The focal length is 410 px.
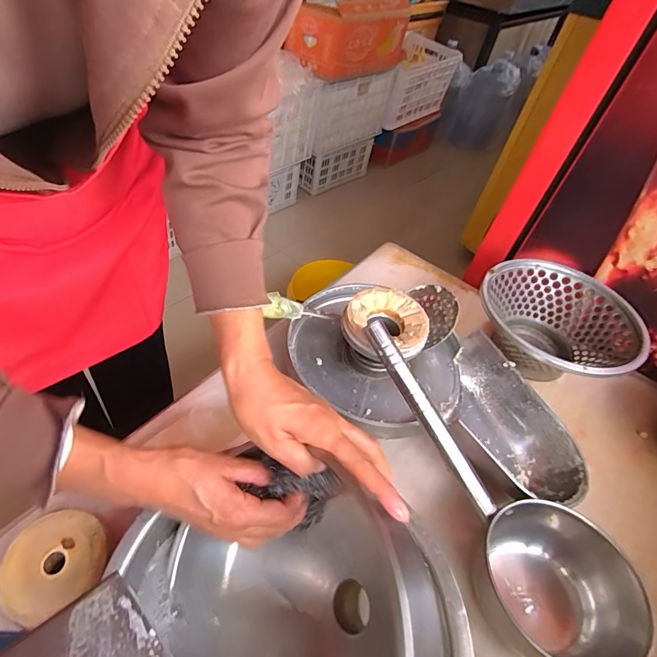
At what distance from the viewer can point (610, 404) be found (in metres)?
0.69

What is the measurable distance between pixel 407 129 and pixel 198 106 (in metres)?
2.33

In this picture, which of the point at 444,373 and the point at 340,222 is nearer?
the point at 444,373

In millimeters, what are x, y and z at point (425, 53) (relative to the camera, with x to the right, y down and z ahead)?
(517, -1523, 2329)

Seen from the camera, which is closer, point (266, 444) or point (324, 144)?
point (266, 444)

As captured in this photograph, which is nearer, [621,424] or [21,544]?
[21,544]

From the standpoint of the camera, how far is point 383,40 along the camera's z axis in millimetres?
1698

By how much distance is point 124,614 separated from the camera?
15.9 cm

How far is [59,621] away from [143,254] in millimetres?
478

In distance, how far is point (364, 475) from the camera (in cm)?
30.7

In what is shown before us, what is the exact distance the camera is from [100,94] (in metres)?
0.17

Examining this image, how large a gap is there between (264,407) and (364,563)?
19.1 centimetres

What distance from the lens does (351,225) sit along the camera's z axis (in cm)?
278.5

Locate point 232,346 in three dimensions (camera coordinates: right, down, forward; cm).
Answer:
(-8.1, 1.5, 33.3)

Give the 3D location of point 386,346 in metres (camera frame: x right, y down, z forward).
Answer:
(0.062, 0.020, 0.482)

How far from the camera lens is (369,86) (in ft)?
6.20

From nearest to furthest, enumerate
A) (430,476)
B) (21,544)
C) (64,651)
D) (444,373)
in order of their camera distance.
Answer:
(64,651)
(21,544)
(430,476)
(444,373)

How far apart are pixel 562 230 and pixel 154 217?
2.207 feet

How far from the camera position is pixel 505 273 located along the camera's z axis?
0.73 m

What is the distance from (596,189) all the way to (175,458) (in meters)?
0.73

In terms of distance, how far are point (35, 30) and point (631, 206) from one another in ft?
2.49

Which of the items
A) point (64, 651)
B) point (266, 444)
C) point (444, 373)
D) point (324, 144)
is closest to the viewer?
point (64, 651)

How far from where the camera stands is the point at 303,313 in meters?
0.60
